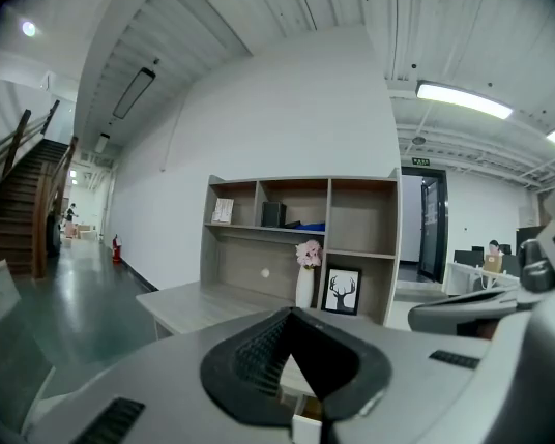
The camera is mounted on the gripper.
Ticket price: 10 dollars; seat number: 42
Input: Which is closer to the camera if you compare pixel <159, 257> and pixel <262, 178>?
Output: pixel <262, 178>
Input: Which is the more distant of pixel <291, 155> and the green exit sign located at <420, 161>?
Output: green exit sign located at <420, 161>
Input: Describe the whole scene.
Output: A desk with a wooden shelf unit stands against a tall white wall, holding a vase of flowers and a framed deer picture. A staircase and a hallway with a shiny floor are on the left, while a doorway and an office area are on the right. Part of a dark gripper is in the foreground.
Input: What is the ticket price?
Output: The ticket price is 10 dollars.
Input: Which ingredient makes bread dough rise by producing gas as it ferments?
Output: Yeast makes bread dough rise.
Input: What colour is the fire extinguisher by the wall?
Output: The fire extinguisher is red.
Input: Need to know if pixel <376, 207> is further from the camera than pixel <276, 265>. Yes or no?
Output: no
Input: From this vantage point, how far off is pixel <225, 190>? [mm]
Output: 877
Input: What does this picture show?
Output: It shows a wide-angle view of an indoor workspace with a desk and shelf unit against a white wall, seen past a dark gripper.
